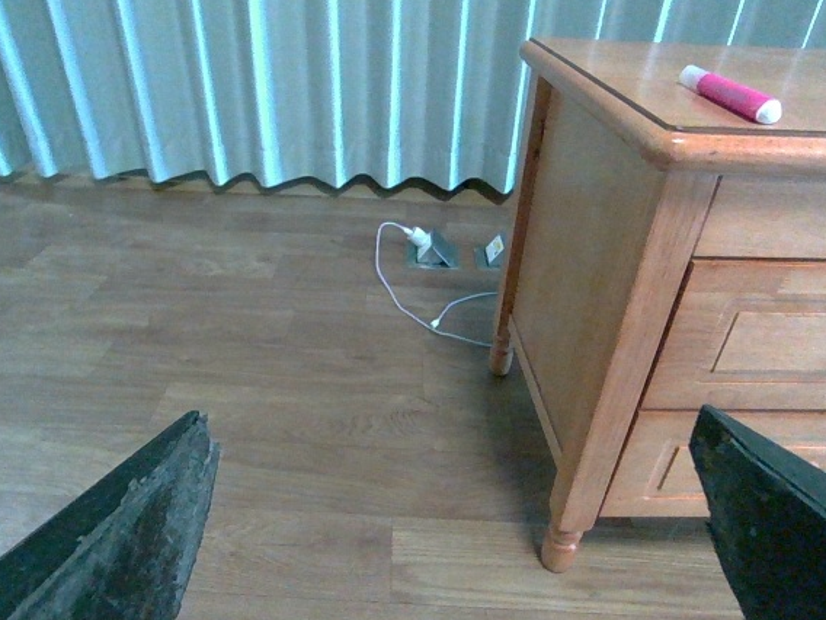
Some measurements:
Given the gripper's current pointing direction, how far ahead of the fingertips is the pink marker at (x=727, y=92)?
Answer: 36.1 centimeters
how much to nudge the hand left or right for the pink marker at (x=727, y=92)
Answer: 23.5 centimeters right
